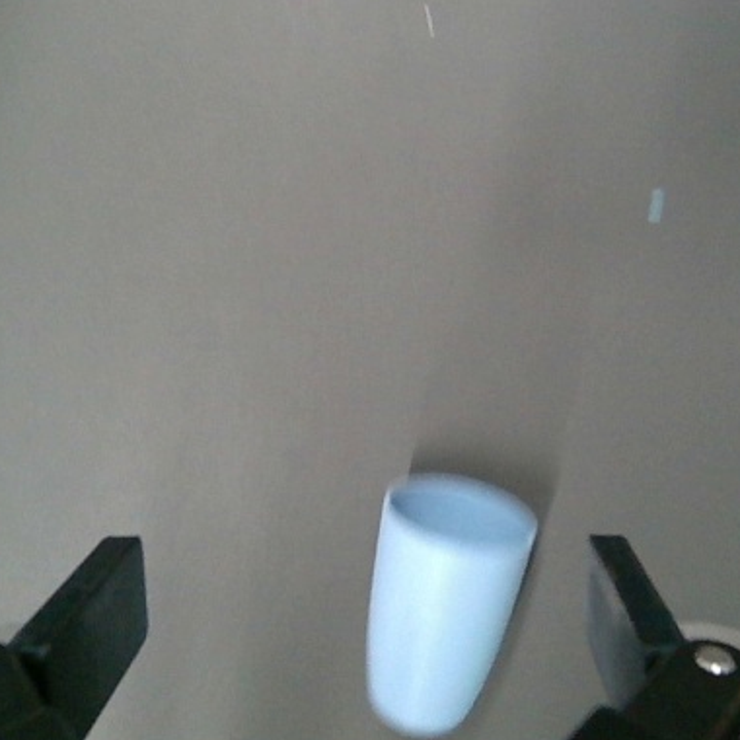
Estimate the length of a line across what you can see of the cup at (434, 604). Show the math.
True size ≈ 7.0 cm
Endpoints: (370, 586), (506, 626)
Apparent size = √((506 − 370)² + (626 − 586)²) = 142 px
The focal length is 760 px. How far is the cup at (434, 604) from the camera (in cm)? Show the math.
Distance from the camera = focal length × true size / apparent size = 760 × 7.0 / 142 = 37.5 cm
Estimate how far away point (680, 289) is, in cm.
41.3
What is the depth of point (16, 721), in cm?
9.2
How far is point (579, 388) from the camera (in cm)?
41.5
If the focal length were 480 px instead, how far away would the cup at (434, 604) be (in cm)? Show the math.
Distance from the camera = focal length × true size / apparent size = 480 × 7.0 / 142 = 23.7 cm
